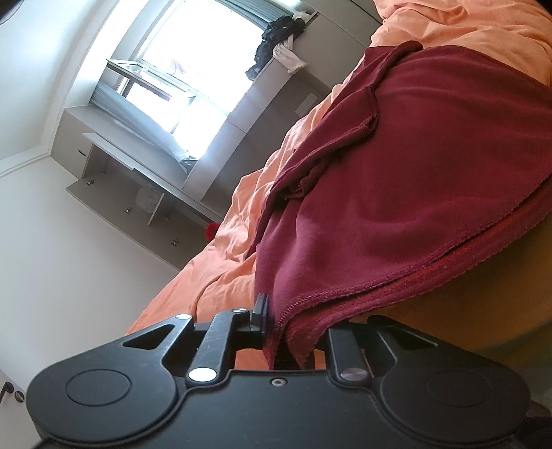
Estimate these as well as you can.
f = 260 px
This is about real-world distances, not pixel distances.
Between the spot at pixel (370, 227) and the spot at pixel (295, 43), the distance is 1.95m.
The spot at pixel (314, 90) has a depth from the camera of 2.13m.
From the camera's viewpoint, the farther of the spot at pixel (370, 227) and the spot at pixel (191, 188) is the spot at pixel (191, 188).
